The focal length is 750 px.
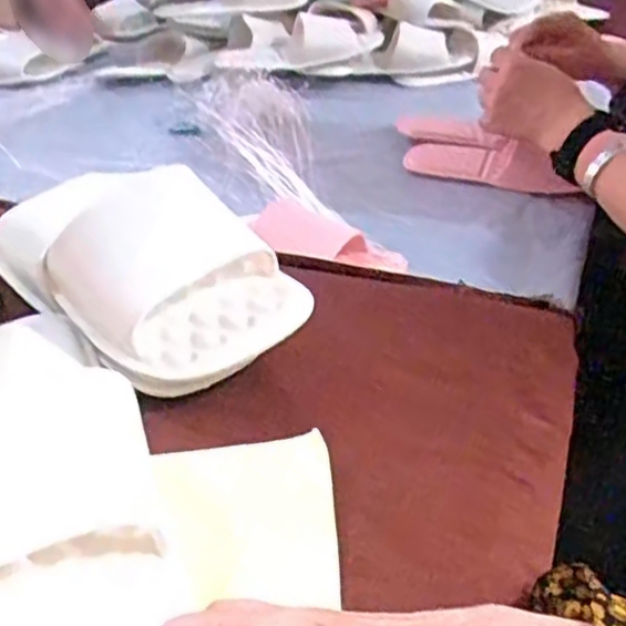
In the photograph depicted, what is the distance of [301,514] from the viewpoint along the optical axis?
31.9 cm

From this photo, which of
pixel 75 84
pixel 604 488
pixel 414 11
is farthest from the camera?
pixel 414 11

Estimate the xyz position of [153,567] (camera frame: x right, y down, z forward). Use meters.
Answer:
(-0.063, 0.101, 0.300)

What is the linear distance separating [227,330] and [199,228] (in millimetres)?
80

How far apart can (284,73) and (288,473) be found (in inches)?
32.51

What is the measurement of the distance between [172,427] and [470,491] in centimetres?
15.0

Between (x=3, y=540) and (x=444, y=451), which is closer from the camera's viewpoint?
(x=3, y=540)

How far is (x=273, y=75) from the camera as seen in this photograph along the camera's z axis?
40.59 inches

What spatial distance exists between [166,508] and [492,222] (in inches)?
20.08

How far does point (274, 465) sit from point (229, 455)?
2.3cm

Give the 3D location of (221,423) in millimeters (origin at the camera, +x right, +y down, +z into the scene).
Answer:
(-46, 56, 380)

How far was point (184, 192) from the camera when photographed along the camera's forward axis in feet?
1.455

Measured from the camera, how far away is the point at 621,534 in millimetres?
770

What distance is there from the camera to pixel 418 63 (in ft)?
3.736

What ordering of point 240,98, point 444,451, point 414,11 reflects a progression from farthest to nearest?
point 414,11, point 240,98, point 444,451

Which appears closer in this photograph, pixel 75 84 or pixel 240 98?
pixel 240 98

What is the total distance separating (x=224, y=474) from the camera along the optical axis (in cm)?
33.9

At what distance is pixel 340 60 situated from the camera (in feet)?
3.502

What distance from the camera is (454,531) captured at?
0.333m

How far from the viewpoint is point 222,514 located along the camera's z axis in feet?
1.056

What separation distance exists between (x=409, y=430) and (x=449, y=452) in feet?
0.072

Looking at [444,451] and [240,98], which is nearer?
[444,451]

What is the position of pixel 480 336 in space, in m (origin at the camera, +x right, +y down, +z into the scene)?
(0.094, 0.013, 0.425)
